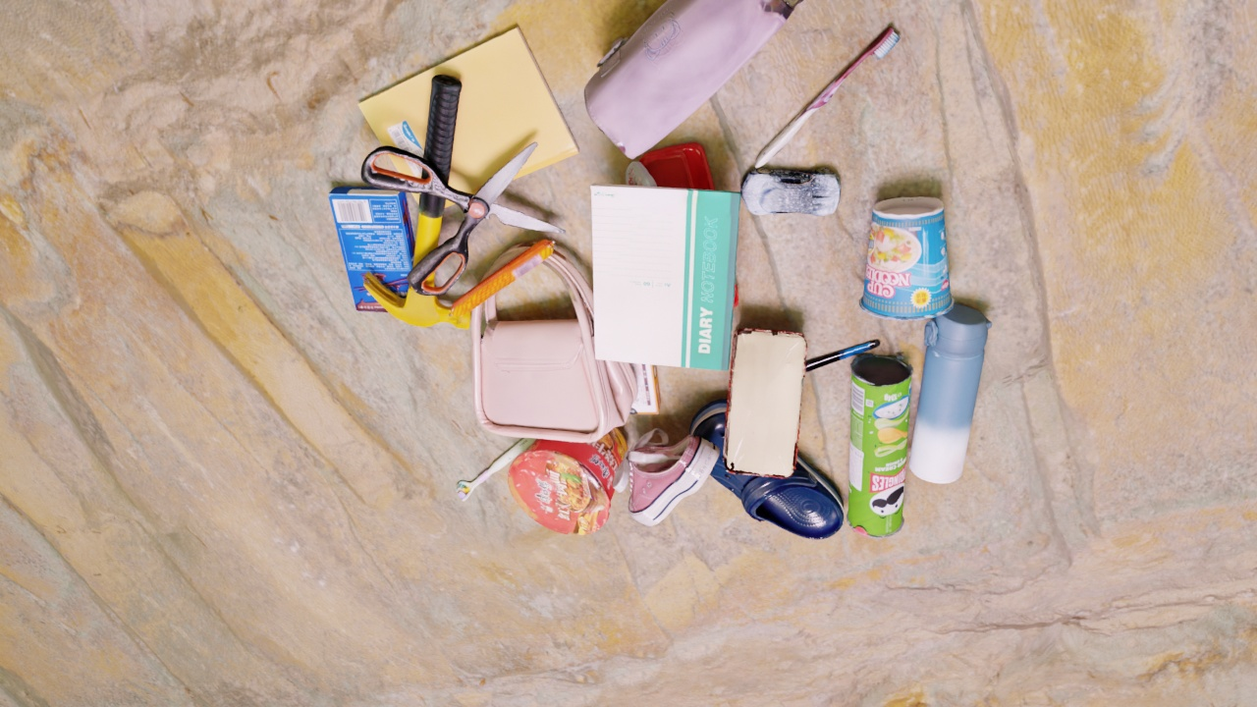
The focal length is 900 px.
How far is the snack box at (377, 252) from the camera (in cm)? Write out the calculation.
Edge pixels: (359, 187), (384, 311)
True size parallel to the image plane ≈ 15.1 cm
Apparent size = sqrt((384 - 359)^2 + (311 - 187)^2) = 126 px
Distance from the camera = focal length * true size / apparent size = 900 * 15.1 / 126 = 107.9 cm
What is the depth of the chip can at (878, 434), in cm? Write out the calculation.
Edge pixels: (882, 354), (876, 537)
True size parallel to the image plane ≈ 22.2 cm
Apparent size = sqrt((882 - 876)^2 + (537 - 354)^2) = 183 px
Distance from the camera = focal length * true size / apparent size = 900 * 22.2 / 183 = 109.2 cm
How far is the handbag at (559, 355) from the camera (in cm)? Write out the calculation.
Edge pixels: (555, 252), (555, 440)
True size parallel to the image plane ≈ 22.4 cm
Apparent size = 440 - 252 = 188 px
Distance from the camera = focal length * true size / apparent size = 900 * 22.4 / 188 = 107.2 cm
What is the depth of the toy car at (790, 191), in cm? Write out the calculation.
Edge pixels: (741, 191), (840, 192)
True size parallel to the image plane ≈ 10.5 cm
Apparent size = sqrt((840 - 741)^2 + (192 - 191)^2) = 99 px
Distance from the camera = focal length * true size / apparent size = 900 * 10.5 / 99 = 95.5 cm
